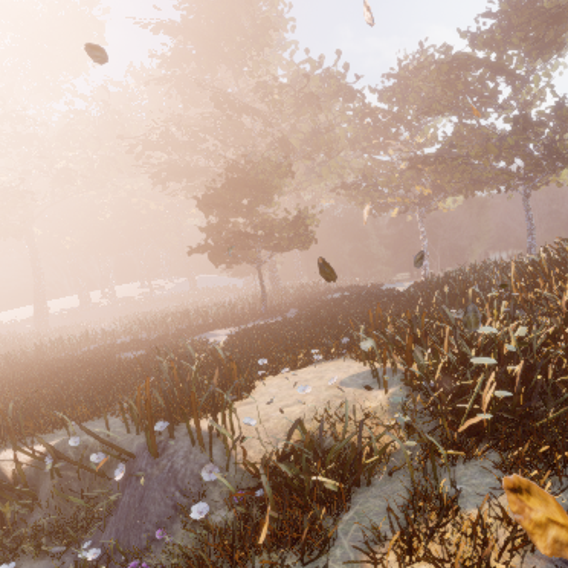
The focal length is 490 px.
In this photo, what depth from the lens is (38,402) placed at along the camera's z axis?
13380 mm

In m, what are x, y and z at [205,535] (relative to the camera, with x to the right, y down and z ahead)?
(-1.00, 3.32, 6.51)

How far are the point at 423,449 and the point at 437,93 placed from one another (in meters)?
41.6

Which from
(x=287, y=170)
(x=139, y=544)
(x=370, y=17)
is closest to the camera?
(x=370, y=17)

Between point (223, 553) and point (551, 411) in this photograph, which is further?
point (551, 411)

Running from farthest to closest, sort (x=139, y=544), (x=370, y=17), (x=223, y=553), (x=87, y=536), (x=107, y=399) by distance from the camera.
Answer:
(x=107, y=399)
(x=87, y=536)
(x=139, y=544)
(x=223, y=553)
(x=370, y=17)

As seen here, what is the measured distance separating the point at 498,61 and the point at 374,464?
32094mm

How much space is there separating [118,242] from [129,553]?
72.9 meters

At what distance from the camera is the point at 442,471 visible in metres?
6.79

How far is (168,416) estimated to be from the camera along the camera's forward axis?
856cm

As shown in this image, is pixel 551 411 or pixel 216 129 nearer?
pixel 551 411

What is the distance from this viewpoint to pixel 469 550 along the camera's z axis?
4802 millimetres

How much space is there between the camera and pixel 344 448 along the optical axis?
748 centimetres

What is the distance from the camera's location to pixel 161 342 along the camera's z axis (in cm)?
2454

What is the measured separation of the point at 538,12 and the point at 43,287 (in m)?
52.3

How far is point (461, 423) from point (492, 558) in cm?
240

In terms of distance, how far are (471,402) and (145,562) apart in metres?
4.92

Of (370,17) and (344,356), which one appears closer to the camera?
(370,17)

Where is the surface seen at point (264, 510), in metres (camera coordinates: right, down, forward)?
(-0.23, 3.15, 6.79)

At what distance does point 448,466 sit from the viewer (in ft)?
20.7

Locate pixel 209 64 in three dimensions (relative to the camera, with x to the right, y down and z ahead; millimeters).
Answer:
(-5472, -16812, 38469)

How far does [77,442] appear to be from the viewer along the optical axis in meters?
9.29

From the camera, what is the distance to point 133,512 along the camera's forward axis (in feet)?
24.2
